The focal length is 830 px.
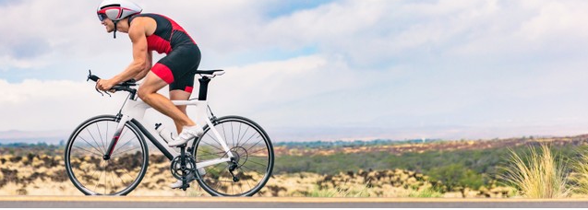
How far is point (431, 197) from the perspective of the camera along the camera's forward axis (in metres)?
8.27

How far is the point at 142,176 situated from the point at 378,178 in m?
3.73

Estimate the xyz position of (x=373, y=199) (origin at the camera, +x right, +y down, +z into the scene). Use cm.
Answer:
(73, 87, 764)

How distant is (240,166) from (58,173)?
2991 millimetres

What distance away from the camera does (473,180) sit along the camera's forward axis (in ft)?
36.9

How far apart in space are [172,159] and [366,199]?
1.83 m

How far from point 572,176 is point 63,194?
518 cm

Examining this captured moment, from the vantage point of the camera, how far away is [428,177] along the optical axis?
33.6 feet

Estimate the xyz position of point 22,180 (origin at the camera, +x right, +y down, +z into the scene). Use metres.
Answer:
(-3.14, 0.88, 9.52)

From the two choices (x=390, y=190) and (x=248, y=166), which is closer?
(x=248, y=166)

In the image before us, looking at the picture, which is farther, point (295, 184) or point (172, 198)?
point (295, 184)

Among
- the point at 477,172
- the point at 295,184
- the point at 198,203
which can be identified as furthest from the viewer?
the point at 477,172

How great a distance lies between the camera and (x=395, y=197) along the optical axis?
789cm

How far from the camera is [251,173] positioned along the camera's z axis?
7.63 m

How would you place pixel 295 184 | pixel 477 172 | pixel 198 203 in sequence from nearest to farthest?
pixel 198 203
pixel 295 184
pixel 477 172

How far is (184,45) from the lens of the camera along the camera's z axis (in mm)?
7374

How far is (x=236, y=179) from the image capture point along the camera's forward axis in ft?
24.9

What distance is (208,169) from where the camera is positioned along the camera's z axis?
7.81m

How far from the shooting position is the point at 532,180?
8360 mm

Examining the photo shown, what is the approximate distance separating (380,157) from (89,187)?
264 inches

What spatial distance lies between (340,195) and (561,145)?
3.50 m

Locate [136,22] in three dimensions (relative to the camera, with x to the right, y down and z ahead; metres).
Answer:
(-1.41, -0.74, 7.34)

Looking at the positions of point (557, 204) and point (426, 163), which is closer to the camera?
point (557, 204)
